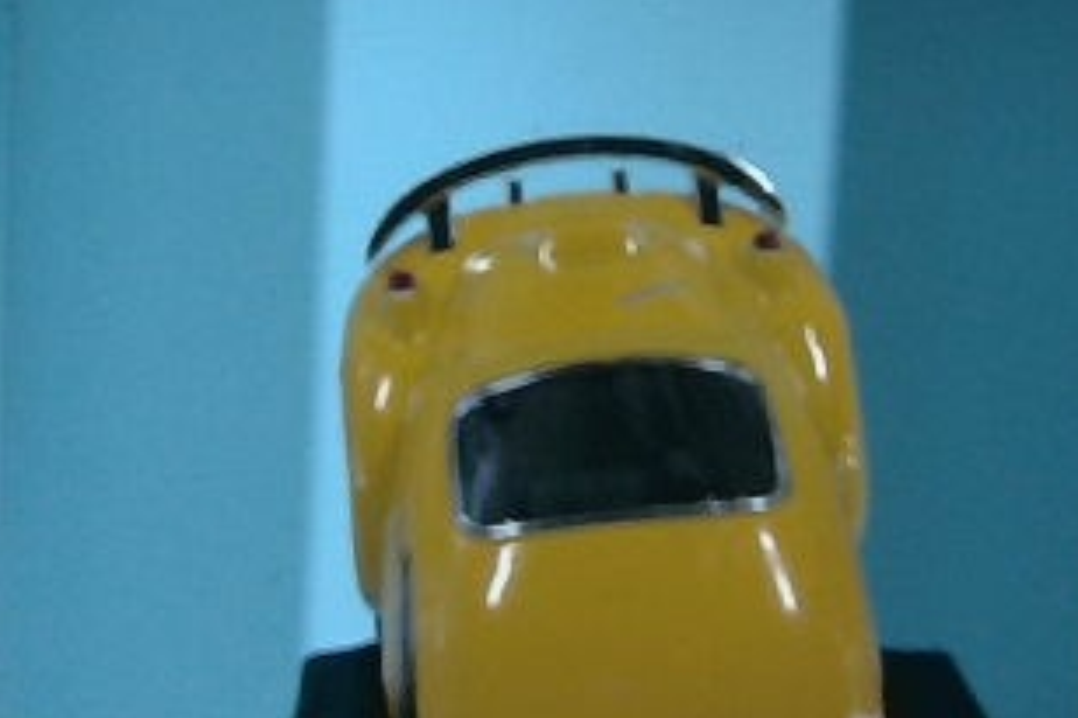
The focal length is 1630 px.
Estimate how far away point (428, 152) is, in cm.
30.9
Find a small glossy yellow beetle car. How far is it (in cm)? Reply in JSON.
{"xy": [596, 380], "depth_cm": 14.1}
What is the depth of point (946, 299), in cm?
31.6
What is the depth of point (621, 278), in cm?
15.0
